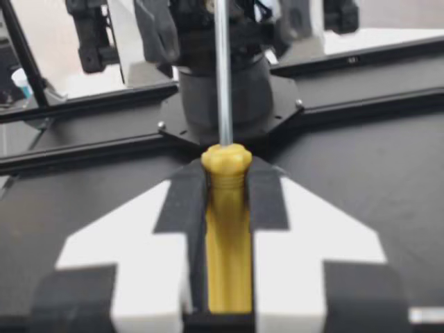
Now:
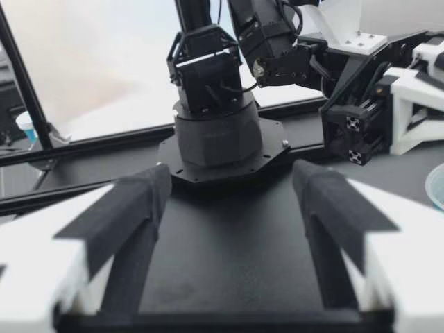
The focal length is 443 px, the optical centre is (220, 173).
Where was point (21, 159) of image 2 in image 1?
[16, 117]
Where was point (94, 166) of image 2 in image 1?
[92, 126]
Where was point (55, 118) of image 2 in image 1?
[51, 74]
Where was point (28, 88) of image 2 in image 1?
[20, 39]
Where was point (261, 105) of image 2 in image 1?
[271, 62]
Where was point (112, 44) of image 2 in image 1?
out of view
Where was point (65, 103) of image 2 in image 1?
[61, 56]
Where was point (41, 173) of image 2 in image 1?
[37, 131]
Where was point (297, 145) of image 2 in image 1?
[313, 105]
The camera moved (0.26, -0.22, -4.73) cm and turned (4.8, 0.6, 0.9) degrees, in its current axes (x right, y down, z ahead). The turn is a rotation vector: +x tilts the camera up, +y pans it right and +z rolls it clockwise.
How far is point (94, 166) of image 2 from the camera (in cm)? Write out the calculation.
Match in image 1: (92, 126)
Lens distortion: small
Without the rotation = (92, 126) rotated by (-4.8, -0.6, -0.9) degrees = (87, 165)
Shift in x = 87 - 94 = -7 px, too small to triangulate
Estimated depth: about 75.5 cm
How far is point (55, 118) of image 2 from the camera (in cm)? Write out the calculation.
Match in image 1: (51, 74)
Lens distortion: small
Without the rotation = (51, 74) rotated by (-4.8, -0.6, -0.9) degrees = (47, 115)
Shift in x = 47 - 55 = -8 px, too small to triangulate
Estimated depth: about 82.5 cm
